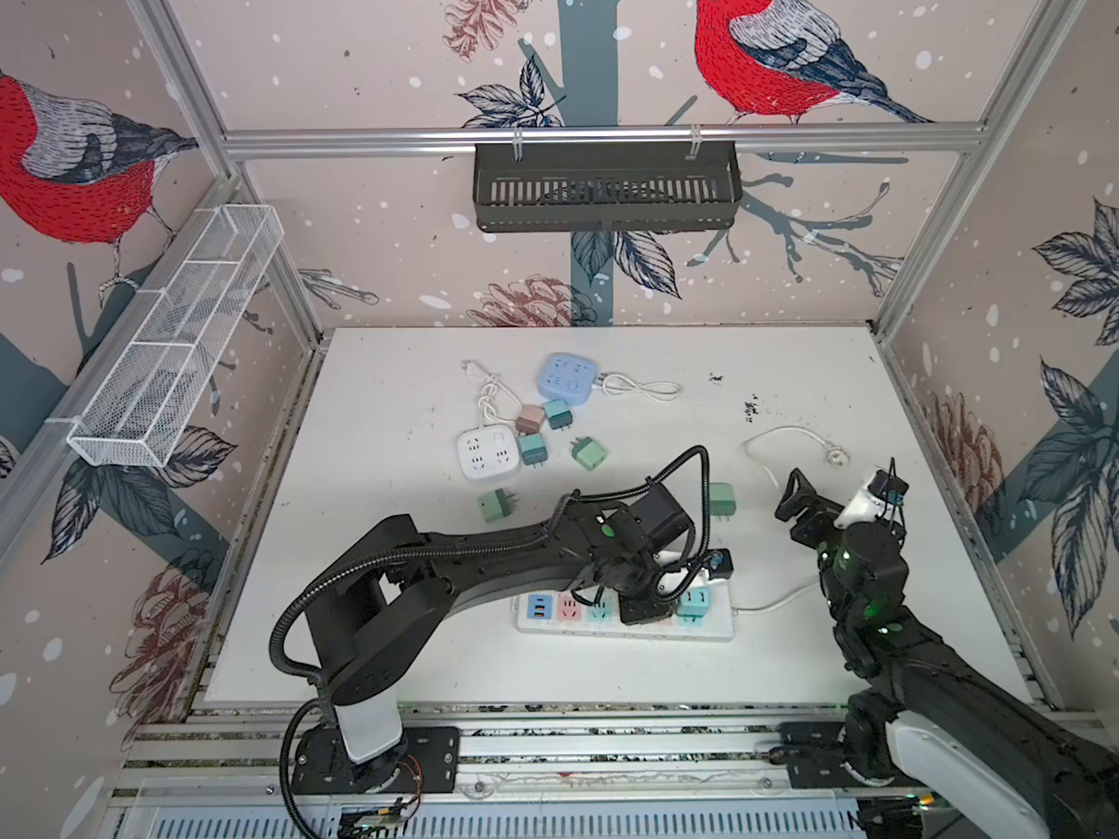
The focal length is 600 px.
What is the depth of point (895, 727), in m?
0.628
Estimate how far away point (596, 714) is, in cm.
80.7
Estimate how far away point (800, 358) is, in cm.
119.4
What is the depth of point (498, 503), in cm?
95.3
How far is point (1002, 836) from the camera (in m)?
0.513
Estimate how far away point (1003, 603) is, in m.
0.926
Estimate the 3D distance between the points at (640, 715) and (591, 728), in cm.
7.1
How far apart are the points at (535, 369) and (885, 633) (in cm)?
71.7
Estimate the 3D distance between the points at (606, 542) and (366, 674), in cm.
25.9
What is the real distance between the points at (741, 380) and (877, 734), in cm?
63.1
